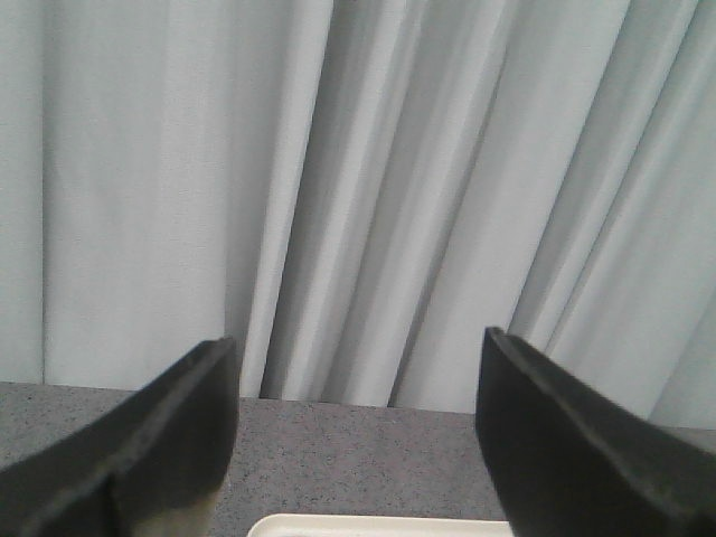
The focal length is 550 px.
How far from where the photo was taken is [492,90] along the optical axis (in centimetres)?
61.7

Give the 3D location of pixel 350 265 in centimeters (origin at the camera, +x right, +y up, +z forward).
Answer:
(-1.0, -2.7, 67.0)

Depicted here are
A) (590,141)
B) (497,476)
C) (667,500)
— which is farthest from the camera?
(590,141)

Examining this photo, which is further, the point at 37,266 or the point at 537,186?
the point at 537,186

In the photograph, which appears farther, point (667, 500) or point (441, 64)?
point (441, 64)

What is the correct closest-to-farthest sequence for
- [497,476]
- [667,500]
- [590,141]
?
[667,500], [497,476], [590,141]

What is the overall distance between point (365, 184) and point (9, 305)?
382 mm

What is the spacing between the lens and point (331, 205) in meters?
0.625

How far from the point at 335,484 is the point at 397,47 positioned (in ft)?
1.481

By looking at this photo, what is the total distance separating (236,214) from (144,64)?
172mm

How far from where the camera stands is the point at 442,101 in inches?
23.89

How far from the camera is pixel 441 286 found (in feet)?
2.372

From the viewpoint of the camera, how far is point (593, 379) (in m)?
0.851

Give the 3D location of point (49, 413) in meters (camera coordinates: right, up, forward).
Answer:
(-0.307, -0.168, 0.549)

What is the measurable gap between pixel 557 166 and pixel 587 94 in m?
0.084

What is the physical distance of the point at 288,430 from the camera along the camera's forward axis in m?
0.621

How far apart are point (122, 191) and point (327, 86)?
235 mm

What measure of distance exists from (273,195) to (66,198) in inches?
7.96

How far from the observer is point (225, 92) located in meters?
0.527

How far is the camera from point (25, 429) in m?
0.523

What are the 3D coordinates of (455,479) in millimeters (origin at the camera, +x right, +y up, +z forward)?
(108, -263, 616)

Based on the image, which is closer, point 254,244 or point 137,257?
point 137,257

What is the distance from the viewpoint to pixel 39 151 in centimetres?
50.8
